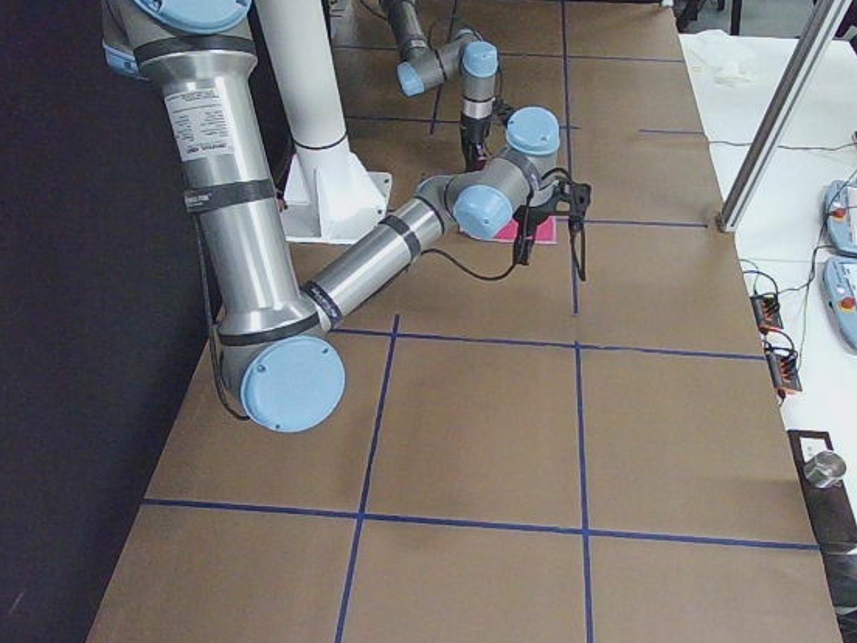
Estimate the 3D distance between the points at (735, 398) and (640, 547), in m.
0.39
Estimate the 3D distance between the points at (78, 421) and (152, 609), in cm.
34.0
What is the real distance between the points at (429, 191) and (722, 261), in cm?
83.4
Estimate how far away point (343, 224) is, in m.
1.43
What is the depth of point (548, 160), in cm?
83.5
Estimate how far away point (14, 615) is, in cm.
87.7
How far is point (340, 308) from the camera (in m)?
0.83
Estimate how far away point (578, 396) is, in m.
1.17
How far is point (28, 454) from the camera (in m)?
0.87
